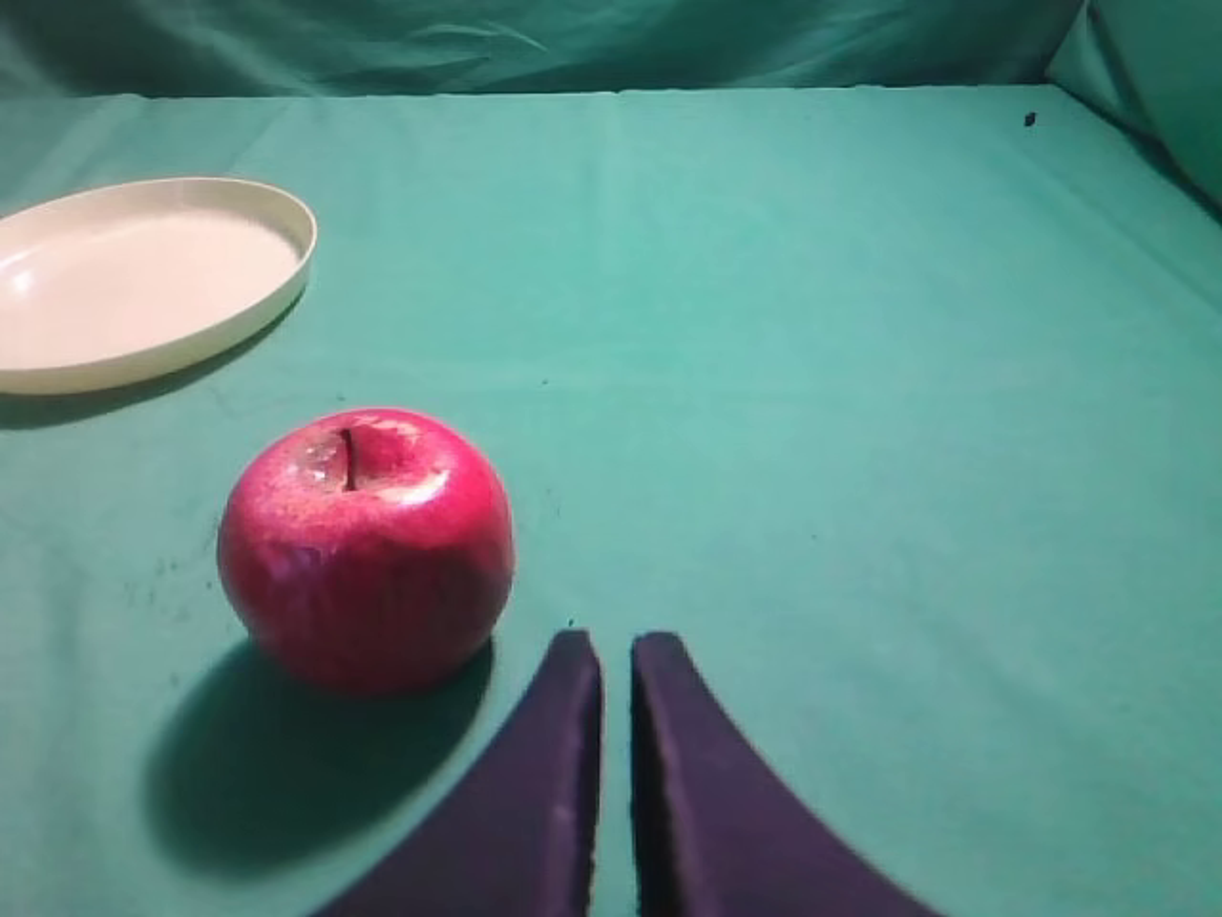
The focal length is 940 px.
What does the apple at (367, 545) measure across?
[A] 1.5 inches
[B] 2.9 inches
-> B
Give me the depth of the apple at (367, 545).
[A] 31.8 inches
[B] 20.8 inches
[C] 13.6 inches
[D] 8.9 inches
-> D
